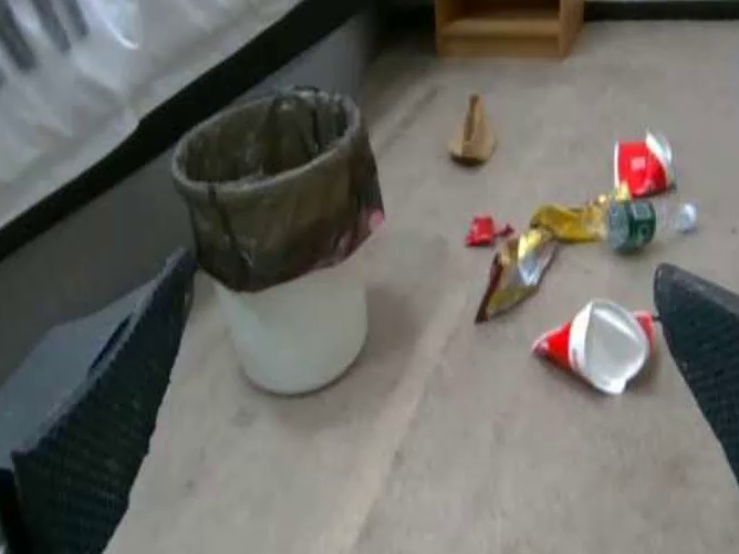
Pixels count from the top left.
Q1. Range to pixel (40, 479) in inches? Reply in plain English.
A1. Depth: 2.9 inches.

Q2. Range to pixel (292, 553) in inches? Reply in plain English.
A2. Depth: 23.4 inches.

Q3. Range to pixel (565, 509) in inches? Reply in plain English.
A3. Depth: 22.6 inches.

Q4. Range to pixel (352, 272) in inches? Reply in plain English.
A4. Depth: 28.8 inches.

